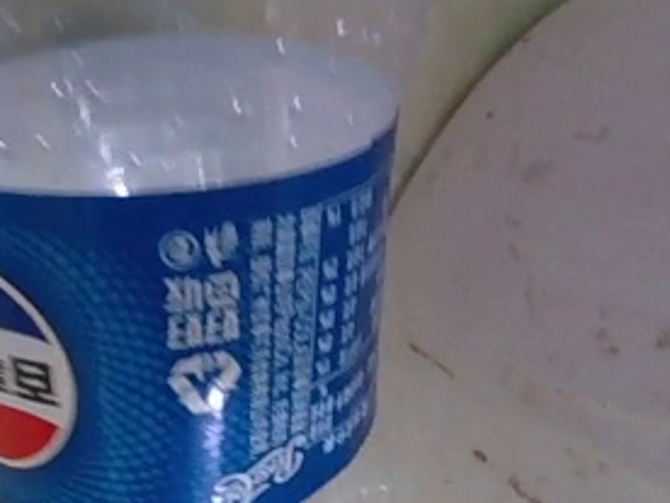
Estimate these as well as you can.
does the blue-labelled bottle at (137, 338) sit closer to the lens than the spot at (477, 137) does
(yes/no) Yes
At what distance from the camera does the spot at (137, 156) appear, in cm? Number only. 8.5
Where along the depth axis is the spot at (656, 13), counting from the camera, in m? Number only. 0.204
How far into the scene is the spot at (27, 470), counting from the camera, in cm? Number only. 9.9
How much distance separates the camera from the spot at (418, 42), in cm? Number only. 18.9
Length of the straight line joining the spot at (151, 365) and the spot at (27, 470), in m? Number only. 0.021
